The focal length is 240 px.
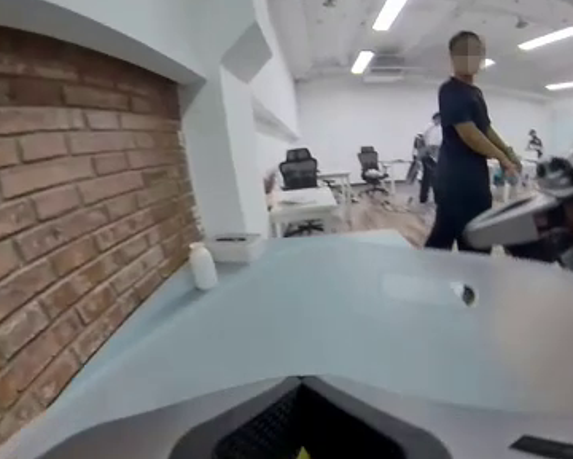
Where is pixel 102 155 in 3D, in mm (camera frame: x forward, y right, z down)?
(497, -443, -191)

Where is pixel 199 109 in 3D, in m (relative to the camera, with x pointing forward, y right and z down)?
(0.855, -0.327, -0.464)

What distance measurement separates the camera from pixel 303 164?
283.1 cm

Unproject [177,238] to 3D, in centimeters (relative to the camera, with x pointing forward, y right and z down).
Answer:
(79.7, -38.0, 2.5)

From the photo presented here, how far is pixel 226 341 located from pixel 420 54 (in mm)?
5719

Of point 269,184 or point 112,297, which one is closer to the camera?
point 112,297

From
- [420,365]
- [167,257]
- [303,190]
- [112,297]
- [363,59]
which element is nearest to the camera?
[420,365]

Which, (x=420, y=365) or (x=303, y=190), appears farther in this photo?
(x=303, y=190)

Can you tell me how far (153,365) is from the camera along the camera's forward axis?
0.36 metres

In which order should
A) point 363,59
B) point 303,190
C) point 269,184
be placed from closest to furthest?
point 269,184, point 303,190, point 363,59

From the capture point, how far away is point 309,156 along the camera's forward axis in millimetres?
2853

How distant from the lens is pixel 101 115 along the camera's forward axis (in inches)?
19.21

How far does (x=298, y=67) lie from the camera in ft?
14.42

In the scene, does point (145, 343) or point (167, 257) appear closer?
point (145, 343)

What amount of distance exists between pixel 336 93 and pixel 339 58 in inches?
29.27

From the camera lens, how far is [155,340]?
16.76 inches

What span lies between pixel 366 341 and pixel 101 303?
0.56m

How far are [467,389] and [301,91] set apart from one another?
18.703ft

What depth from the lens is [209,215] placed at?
3.201ft

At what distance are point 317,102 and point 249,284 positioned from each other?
5268mm

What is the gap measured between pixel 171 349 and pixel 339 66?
5746 millimetres

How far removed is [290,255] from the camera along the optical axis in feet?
2.50

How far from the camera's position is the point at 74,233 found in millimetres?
404
